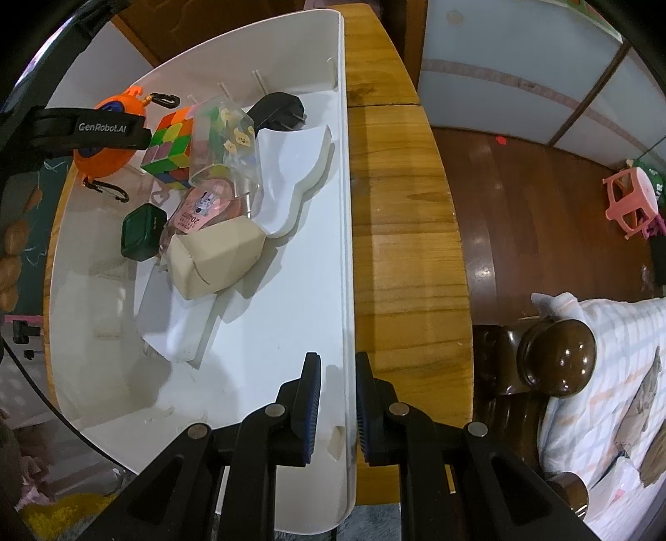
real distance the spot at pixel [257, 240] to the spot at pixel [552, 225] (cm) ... 112.3
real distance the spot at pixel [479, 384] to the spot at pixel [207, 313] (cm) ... 44.4
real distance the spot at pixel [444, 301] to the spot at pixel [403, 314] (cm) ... 2.8
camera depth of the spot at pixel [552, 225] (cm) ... 73.9
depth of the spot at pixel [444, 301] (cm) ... 15.3
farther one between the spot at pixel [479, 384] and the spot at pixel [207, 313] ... spot at pixel [479, 384]
